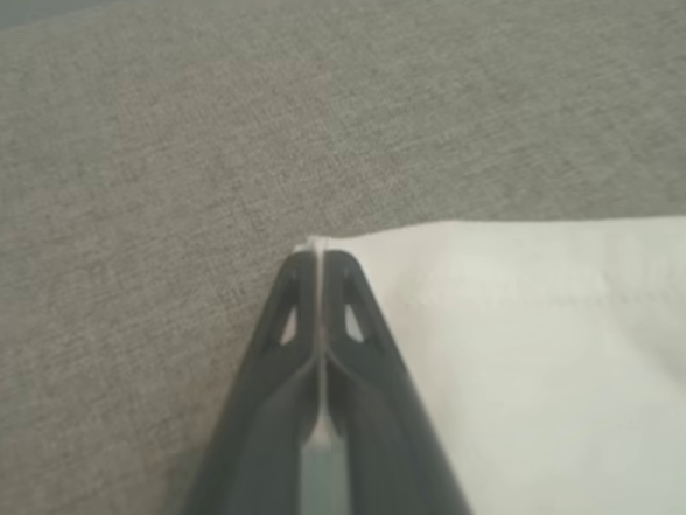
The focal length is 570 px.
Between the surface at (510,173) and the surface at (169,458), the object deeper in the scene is the surface at (510,173).
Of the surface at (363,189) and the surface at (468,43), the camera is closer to the surface at (363,189).
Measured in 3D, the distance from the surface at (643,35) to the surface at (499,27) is 1.7 inches.
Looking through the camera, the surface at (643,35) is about 6.3 inches away.
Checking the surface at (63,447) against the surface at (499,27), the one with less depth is the surface at (63,447).
